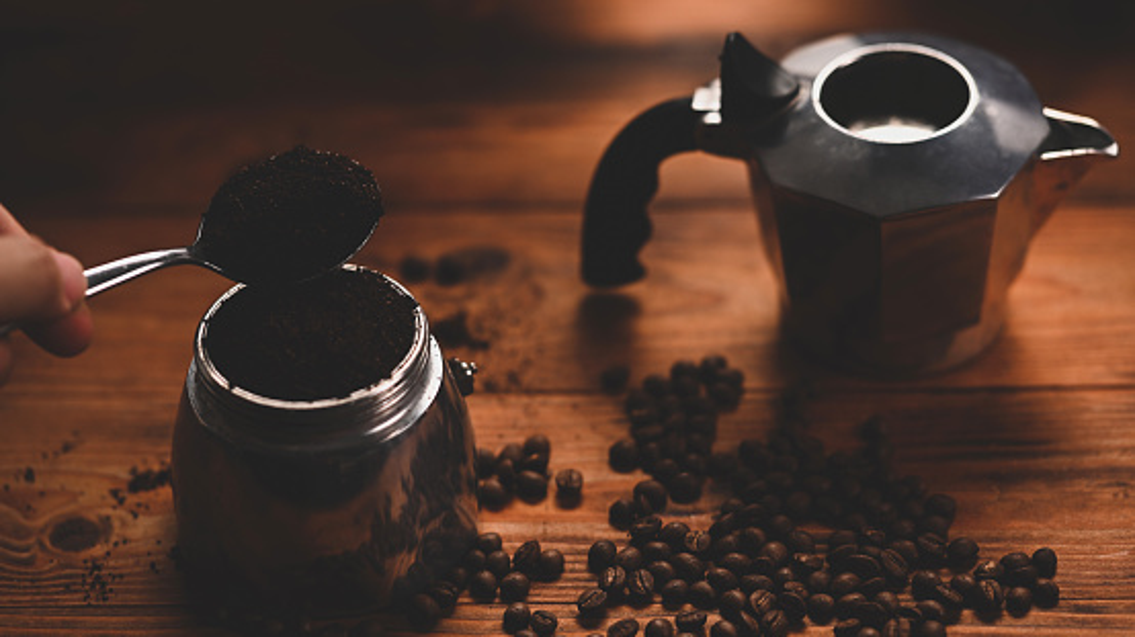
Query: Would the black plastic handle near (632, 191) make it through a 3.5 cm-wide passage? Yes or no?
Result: Yes
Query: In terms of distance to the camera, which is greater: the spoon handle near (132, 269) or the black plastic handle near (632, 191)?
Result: The black plastic handle
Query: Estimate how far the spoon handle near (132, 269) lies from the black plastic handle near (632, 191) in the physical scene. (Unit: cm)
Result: 17.7 cm
